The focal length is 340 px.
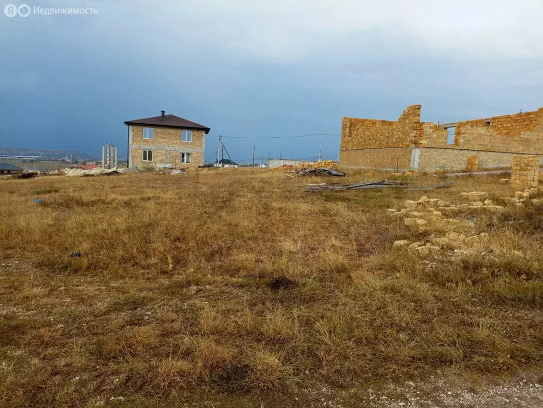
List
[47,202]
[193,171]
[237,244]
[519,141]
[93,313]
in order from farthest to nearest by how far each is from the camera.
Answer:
[193,171] → [519,141] → [47,202] → [237,244] → [93,313]

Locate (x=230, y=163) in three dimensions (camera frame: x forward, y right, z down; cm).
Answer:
(4750, -579, -576)

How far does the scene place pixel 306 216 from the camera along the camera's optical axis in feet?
28.5

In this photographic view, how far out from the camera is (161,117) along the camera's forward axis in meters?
36.4

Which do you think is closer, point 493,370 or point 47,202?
point 493,370

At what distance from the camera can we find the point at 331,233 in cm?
700

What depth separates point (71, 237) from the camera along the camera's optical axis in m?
6.73

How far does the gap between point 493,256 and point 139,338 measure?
458cm

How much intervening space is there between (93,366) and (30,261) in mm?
3939

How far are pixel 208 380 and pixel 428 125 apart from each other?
1908 cm

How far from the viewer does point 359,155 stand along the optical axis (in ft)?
76.0

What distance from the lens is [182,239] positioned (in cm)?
667

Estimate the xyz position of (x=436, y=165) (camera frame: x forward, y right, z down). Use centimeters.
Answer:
(1886, 929, -217)

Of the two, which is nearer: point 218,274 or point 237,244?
point 218,274

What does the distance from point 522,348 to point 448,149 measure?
18380 mm

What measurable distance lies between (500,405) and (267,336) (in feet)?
5.73

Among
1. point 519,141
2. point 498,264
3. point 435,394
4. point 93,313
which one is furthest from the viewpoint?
point 519,141

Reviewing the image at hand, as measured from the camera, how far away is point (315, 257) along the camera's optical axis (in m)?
5.34

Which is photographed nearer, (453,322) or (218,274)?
(453,322)

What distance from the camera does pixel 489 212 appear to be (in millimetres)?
7883

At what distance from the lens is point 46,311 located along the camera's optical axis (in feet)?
11.9

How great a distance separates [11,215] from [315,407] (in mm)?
9754

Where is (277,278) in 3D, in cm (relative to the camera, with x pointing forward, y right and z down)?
(452, 8, 100)
